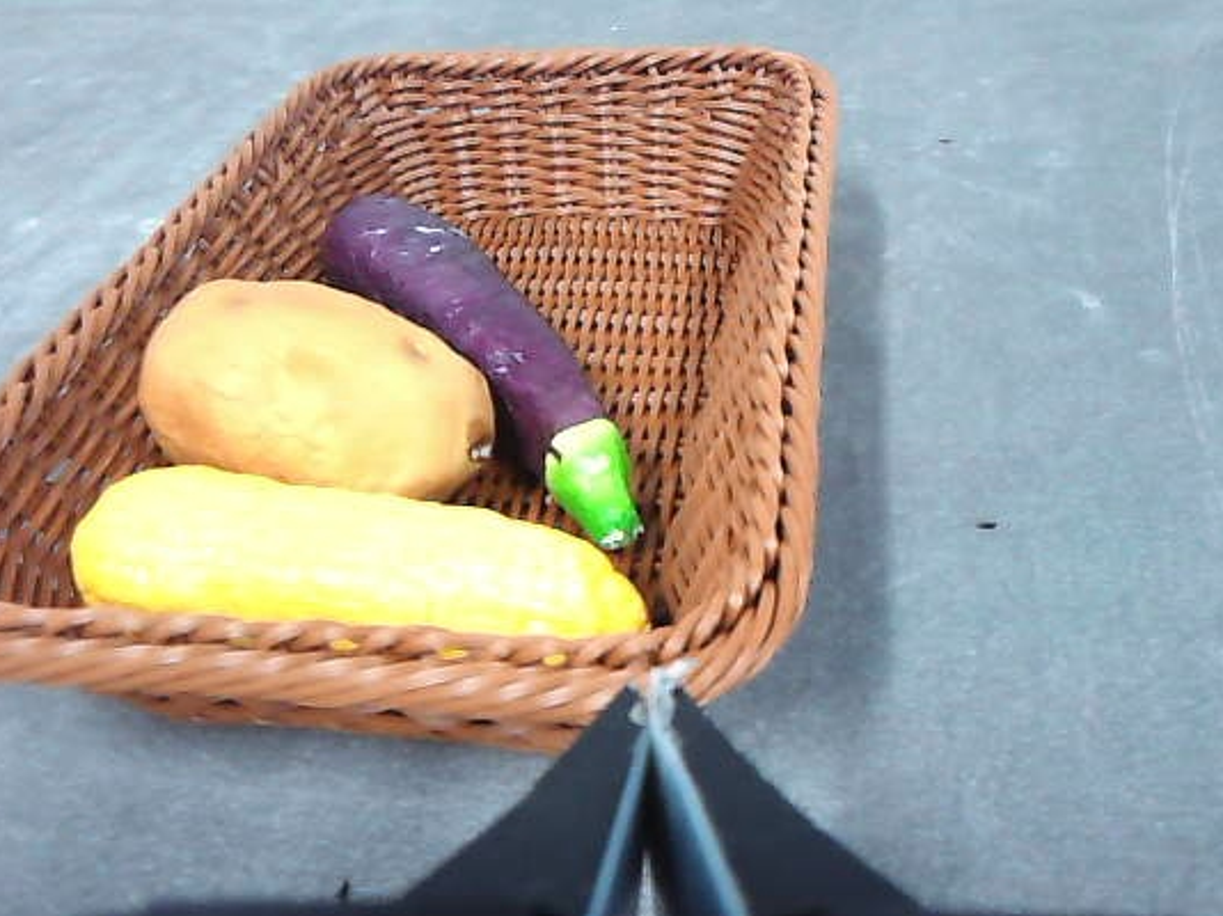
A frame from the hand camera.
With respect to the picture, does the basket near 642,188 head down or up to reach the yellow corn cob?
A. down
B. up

A

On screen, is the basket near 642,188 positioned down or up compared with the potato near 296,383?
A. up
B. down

A

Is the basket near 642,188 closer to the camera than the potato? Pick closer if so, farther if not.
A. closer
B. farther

B

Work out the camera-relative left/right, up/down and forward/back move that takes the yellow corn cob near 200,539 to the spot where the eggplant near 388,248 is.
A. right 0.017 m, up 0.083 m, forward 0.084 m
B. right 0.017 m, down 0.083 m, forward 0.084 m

A

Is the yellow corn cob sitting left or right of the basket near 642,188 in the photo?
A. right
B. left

B

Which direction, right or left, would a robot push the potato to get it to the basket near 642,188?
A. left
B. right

B

